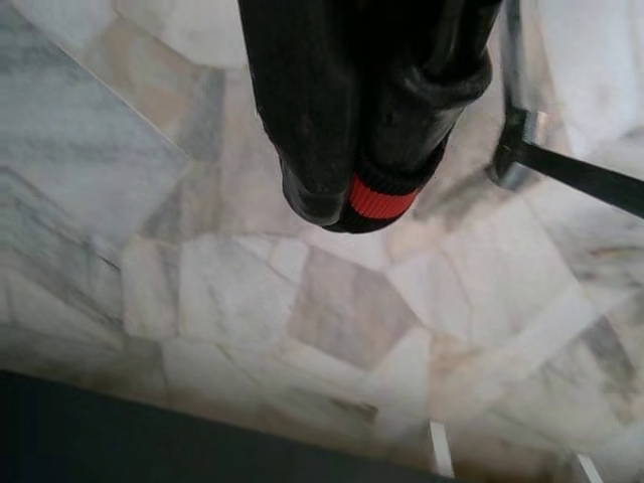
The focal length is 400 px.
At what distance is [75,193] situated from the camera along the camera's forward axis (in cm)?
81.2

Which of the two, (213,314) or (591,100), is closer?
(591,100)

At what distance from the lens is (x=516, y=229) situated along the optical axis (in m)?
0.763

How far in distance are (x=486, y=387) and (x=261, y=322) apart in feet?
1.820

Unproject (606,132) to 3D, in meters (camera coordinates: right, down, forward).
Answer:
(0.469, -0.190, 0.666)

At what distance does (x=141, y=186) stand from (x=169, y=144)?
0.371 ft

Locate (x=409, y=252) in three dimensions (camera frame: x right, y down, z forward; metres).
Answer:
(0.170, 0.010, 0.803)

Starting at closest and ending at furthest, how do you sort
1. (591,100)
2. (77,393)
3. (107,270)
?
(591,100) < (77,393) < (107,270)

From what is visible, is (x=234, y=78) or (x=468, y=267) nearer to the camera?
(x=234, y=78)

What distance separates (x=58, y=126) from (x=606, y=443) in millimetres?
1440

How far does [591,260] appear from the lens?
2.579 feet

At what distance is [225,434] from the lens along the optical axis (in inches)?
30.64

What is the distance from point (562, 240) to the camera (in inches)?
30.27

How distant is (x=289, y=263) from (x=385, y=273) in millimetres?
200

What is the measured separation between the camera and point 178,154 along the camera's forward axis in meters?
0.749

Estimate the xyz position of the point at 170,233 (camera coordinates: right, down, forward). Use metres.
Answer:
(-0.315, -0.027, 0.829)

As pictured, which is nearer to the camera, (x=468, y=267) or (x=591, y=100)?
(x=591, y=100)

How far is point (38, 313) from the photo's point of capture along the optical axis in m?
0.946

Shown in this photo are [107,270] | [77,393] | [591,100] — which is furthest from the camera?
[107,270]

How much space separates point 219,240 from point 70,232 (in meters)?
0.323

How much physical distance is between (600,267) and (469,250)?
0.862ft

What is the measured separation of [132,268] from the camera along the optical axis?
0.872 m

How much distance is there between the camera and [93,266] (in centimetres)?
87.7
